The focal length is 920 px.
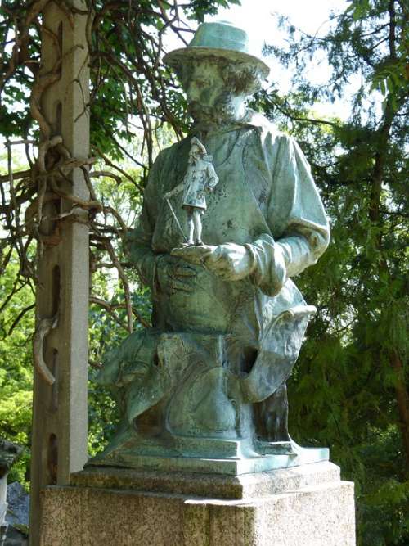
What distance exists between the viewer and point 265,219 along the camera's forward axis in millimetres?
3342

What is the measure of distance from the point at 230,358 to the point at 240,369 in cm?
5

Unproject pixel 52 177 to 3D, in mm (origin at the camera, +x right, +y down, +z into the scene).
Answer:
(-941, -594, 5719)

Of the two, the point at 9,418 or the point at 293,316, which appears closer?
the point at 293,316

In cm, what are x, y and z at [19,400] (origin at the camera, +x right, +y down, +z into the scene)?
(-319, 220, 1588)

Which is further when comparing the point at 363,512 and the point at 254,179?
the point at 363,512

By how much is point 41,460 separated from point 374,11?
437cm

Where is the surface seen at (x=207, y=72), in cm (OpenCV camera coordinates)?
(1, -73, 337)

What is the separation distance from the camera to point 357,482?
6.77 m

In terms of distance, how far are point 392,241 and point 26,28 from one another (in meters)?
3.33

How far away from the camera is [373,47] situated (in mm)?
7645

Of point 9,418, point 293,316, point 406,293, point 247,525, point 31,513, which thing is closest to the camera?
point 247,525

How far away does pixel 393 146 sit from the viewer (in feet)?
24.7

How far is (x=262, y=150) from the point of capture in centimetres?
339

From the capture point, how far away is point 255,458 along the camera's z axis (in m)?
3.11

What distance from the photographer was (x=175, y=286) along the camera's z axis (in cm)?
334

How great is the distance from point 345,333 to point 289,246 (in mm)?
4209

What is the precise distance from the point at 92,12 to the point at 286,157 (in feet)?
9.18

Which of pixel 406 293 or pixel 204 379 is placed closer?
pixel 204 379

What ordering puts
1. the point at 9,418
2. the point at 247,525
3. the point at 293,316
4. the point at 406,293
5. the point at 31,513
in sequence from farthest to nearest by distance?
the point at 9,418
the point at 406,293
the point at 31,513
the point at 293,316
the point at 247,525

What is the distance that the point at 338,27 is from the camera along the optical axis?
7746 mm

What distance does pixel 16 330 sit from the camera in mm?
17094

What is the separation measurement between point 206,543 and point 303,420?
14.1 ft
